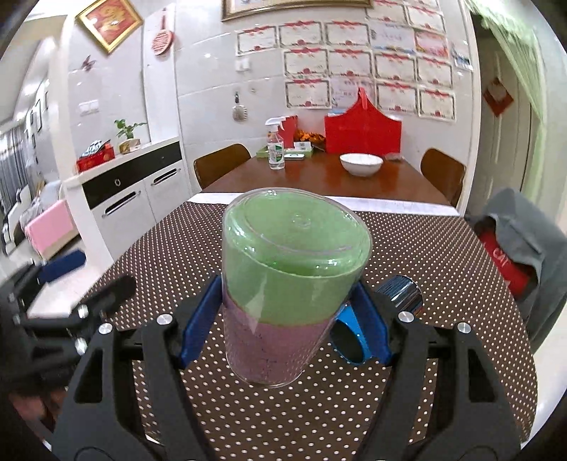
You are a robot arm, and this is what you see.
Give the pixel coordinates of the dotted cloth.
(425, 248)
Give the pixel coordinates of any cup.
(286, 283)
